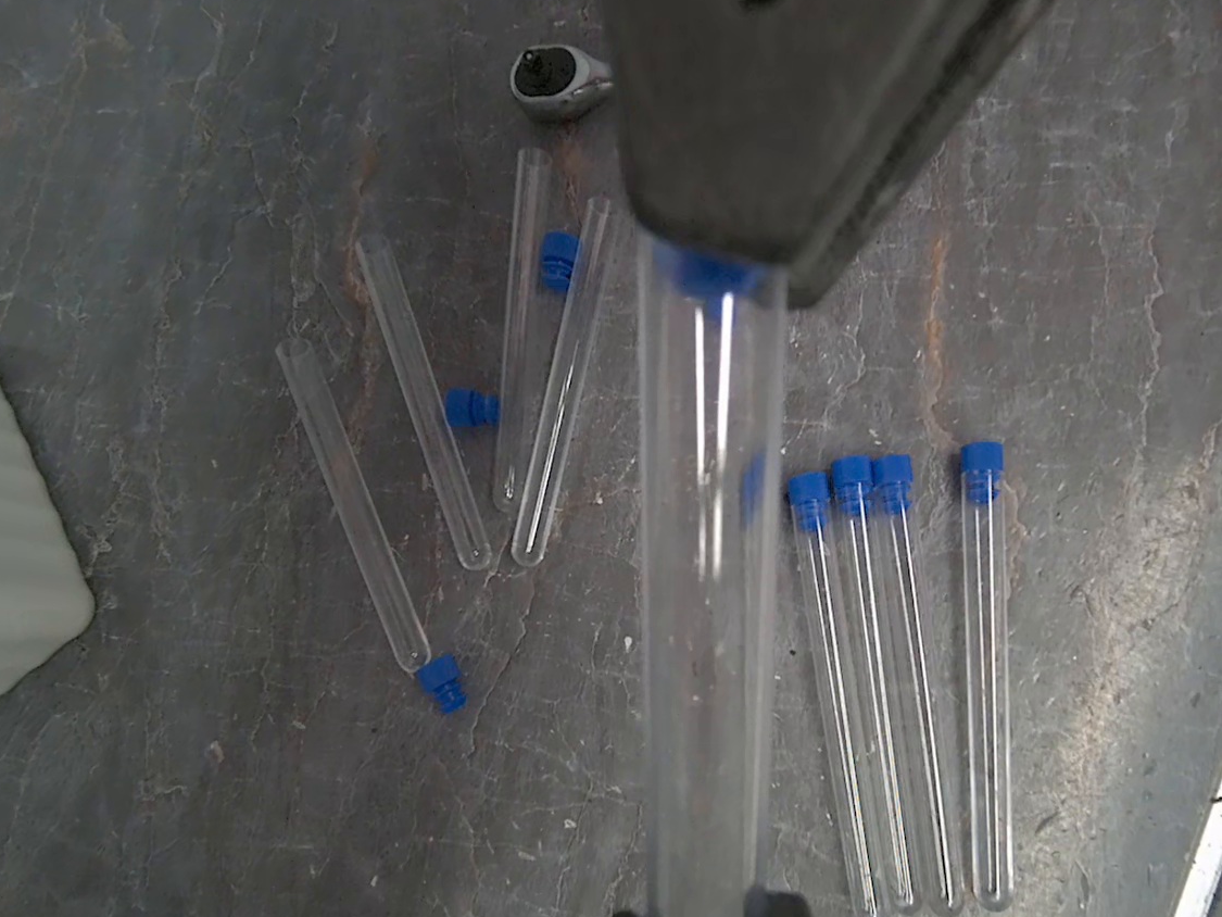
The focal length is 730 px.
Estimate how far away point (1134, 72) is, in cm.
30.0
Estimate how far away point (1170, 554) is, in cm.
27.4
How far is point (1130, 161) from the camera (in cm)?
29.5
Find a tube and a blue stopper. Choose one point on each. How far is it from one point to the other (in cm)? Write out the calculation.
Tube: at (373, 251), depth ≈ 33.6 cm
Blue stopper: at (438, 677), depth ≈ 29.4 cm
Gap across the image ≈ 18.3 cm
Depth gap = 33.6 − 29.4 = 4.2 cm
Distance = √(gap across the image² + depth gap²) = √(18.3² + 4.2²) = 18.8 cm
